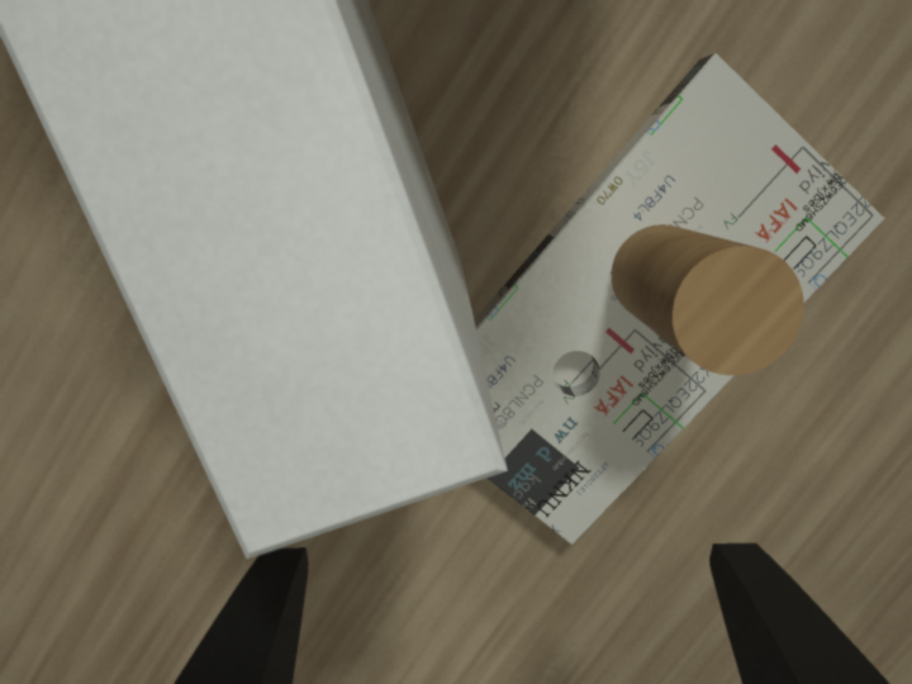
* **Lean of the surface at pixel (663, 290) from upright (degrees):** 0
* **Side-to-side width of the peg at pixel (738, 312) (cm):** 2.6
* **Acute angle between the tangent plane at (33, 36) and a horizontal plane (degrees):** 0
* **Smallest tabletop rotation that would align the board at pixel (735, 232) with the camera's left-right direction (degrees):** 50
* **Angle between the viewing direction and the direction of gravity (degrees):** 13
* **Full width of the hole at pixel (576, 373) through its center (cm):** 1.3
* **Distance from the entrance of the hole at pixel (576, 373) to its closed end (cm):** 0.9
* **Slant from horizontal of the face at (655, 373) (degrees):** 0
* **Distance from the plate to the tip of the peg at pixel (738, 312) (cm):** 5.4
